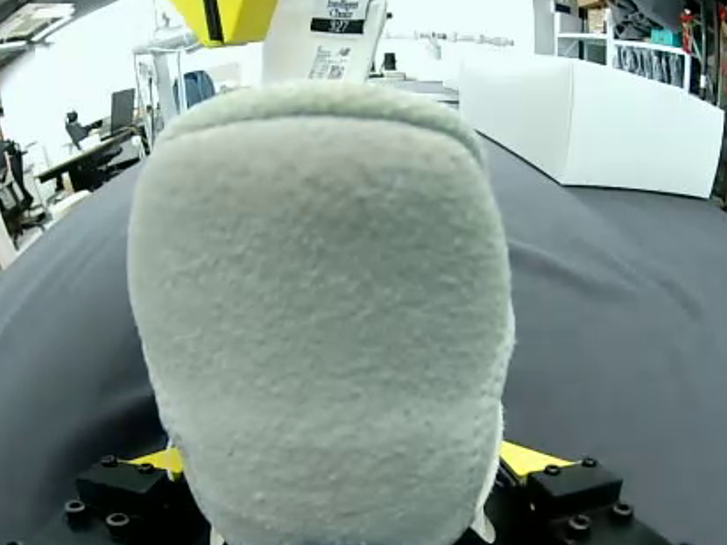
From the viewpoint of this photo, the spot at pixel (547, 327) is 6.8 inches away.
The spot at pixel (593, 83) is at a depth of 11.5 inches.
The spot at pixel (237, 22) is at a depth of 3.2 inches.
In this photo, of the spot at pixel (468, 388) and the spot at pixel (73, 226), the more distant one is the spot at pixel (73, 226).
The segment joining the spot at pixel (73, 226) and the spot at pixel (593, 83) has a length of 24.9 inches.
